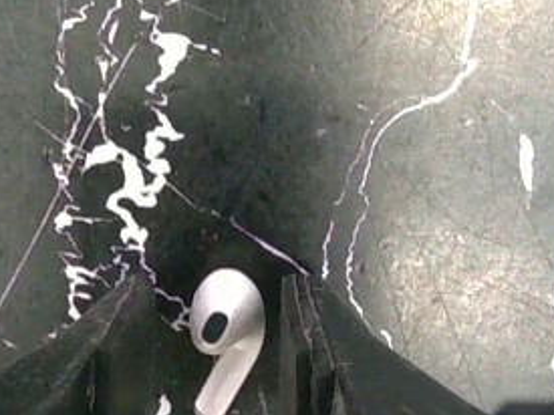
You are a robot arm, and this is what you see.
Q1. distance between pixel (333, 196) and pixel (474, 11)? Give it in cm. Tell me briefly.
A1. About 4.1 cm, straight-line.

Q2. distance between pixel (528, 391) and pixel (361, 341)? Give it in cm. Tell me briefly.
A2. About 6.8 cm, straight-line.

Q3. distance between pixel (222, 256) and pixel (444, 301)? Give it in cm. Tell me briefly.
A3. About 4.3 cm, straight-line.

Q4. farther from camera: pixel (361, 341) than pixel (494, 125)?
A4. no

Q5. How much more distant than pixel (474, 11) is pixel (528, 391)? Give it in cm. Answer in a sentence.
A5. It's 2.1 cm farther away.

